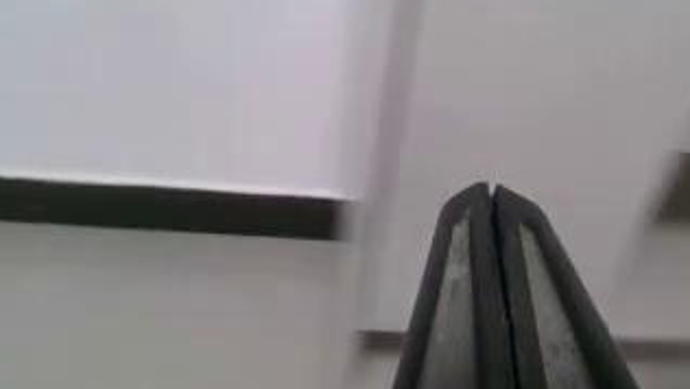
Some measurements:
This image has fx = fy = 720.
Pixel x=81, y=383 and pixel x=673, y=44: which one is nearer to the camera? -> That's pixel x=673, y=44.
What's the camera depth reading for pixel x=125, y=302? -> I'd say 924 mm.
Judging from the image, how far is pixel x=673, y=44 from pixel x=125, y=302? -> 704 mm
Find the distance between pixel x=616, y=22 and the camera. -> Its depth is about 525 mm.
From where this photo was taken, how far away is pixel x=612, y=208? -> Its depth is about 654 mm.
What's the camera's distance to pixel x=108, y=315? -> Roughly 909 mm.
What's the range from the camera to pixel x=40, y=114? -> That's 901 mm.
